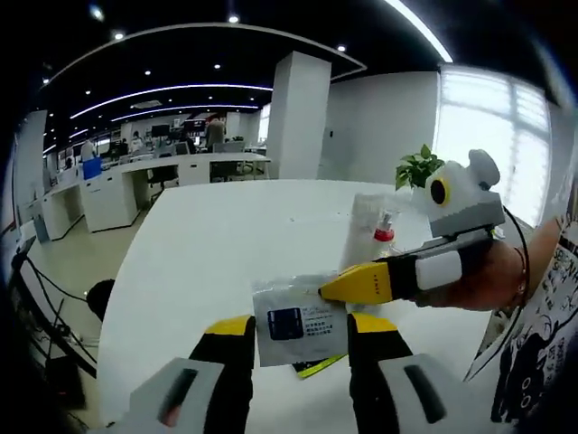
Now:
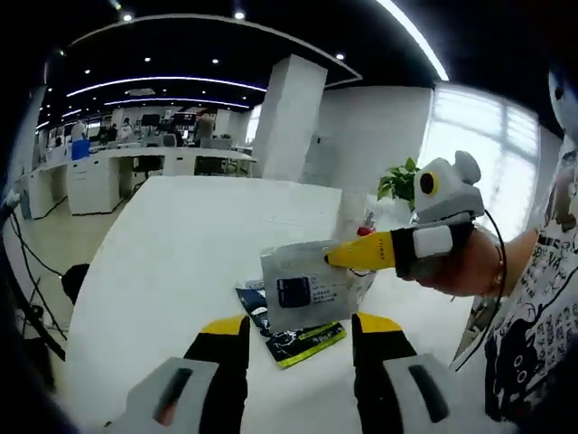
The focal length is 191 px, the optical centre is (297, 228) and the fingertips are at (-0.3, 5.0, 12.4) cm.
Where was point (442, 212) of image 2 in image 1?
[457, 224]
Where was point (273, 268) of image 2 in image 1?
[265, 299]
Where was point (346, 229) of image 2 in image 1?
[360, 236]
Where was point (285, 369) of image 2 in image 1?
[305, 379]
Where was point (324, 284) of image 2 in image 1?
[318, 315]
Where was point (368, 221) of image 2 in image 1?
[385, 223]
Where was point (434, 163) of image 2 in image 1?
[445, 167]
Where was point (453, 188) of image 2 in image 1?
[468, 196]
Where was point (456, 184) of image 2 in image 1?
[471, 192]
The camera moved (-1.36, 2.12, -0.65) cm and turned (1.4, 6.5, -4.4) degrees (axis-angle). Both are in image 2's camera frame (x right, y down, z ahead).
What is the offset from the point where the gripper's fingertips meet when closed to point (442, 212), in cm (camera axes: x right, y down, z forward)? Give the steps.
In image 1: (457, 224)
Lens distortion: too large to triangulate
Estimated depth: about 15.0 cm
Right of the camera: about 14.5 cm
Down from the camera: about -1.6 cm
From the fingertips = (right, down, depth) - fingertips = (14.5, -1.6, 15.0) - (-0.3, 5.0, 12.4) = (14.8, -6.6, 2.6) cm
Between the fingers? no
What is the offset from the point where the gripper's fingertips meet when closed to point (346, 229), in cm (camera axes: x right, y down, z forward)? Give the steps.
In image 1: (360, 236)
Lens distortion: too large to triangulate
Estimated depth: about 25.6 cm
Right of the camera = (x - centre x) * depth / focal length = (346 - 297) * 25.6 / 191 = 6.6 cm
Down from the camera = (y - centre y) * depth / focal length = (229 - 228) * 25.6 / 191 = 0.1 cm
From the fingertips = (right, down, depth) - fingertips = (6.6, 0.1, 25.6) - (-0.3, 5.0, 12.4) = (6.9, -4.9, 13.2) cm
Between the fingers? no
